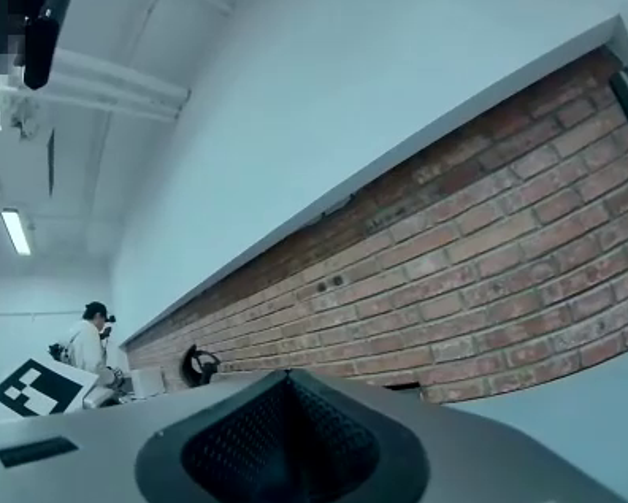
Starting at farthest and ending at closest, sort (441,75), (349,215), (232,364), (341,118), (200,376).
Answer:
1. (232,364)
2. (200,376)
3. (349,215)
4. (341,118)
5. (441,75)

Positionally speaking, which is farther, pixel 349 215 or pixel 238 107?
pixel 238 107

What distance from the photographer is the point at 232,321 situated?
1227 mm

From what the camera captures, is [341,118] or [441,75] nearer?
[441,75]

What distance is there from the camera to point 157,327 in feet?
6.848

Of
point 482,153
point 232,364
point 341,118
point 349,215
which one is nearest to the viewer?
point 482,153

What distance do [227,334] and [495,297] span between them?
1.237m

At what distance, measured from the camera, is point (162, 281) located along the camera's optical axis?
158.6 cm

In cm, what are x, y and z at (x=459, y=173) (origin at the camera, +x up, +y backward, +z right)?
(21.3, -60.1, 40.1)

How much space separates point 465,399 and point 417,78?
2.804 ft

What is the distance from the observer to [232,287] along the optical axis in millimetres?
1234

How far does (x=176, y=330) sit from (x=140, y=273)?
0.825 m

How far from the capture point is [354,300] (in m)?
0.785

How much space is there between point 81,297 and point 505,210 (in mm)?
4926

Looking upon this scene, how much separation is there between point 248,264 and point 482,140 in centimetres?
105.5

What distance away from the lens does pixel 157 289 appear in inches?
65.61

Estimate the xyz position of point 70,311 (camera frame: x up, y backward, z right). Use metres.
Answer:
(-0.953, -2.637, -3.827)

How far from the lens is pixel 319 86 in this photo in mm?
737

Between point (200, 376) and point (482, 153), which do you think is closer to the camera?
point (482, 153)

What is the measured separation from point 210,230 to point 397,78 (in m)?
1.028

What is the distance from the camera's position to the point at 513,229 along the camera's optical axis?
519 millimetres

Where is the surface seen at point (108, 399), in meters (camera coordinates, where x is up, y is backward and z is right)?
(-0.107, -0.119, -0.146)

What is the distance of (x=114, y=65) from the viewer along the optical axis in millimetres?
1149
